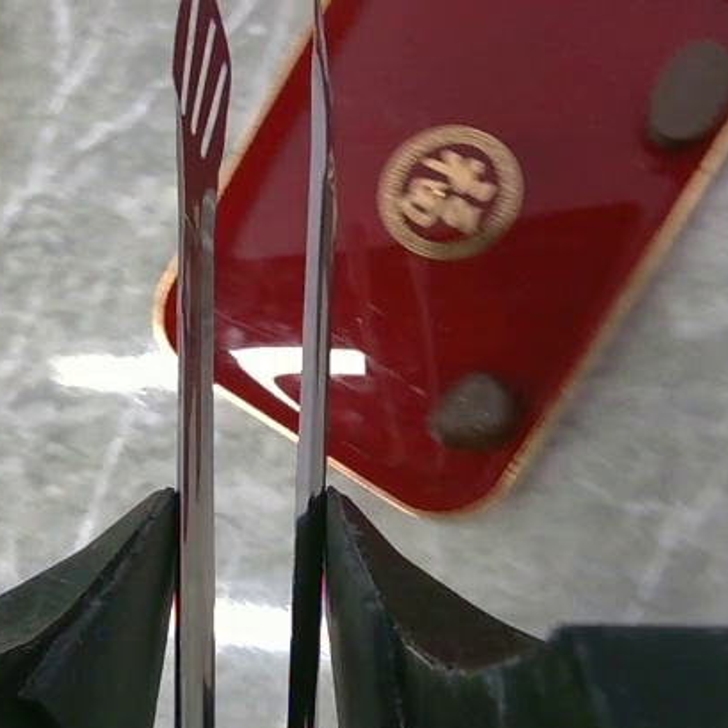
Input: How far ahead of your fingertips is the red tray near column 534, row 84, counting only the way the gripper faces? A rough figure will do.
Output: approx. 20 centimeters
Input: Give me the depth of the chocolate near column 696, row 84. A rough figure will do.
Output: approx. 25 centimeters
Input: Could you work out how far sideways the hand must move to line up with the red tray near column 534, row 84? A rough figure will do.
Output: 11 centimeters right
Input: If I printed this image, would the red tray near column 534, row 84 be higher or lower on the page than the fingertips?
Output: higher
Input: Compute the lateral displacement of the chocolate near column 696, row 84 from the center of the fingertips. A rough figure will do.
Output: 15 centimeters right
